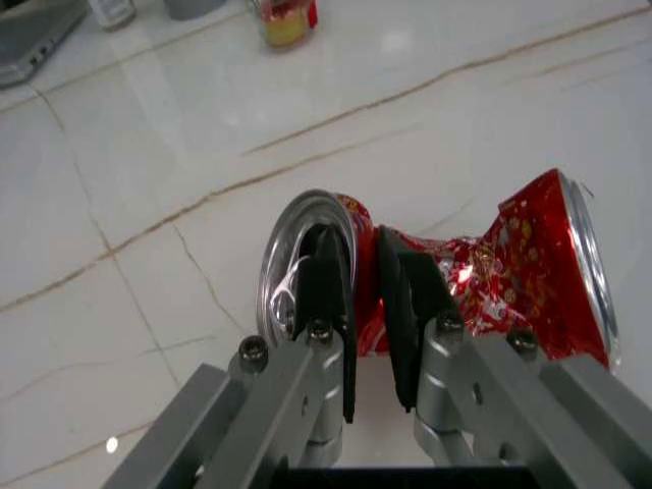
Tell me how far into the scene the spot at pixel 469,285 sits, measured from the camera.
Approximately 13.4 centimeters
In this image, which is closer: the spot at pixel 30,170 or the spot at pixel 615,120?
The spot at pixel 615,120
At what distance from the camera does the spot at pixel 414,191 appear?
Approximately 21.9 centimeters
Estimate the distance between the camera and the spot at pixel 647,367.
Approximately 14.3 centimeters
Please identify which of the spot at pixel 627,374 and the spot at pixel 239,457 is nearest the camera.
The spot at pixel 239,457
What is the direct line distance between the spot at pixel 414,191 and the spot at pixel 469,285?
Approximately 9.4 centimeters
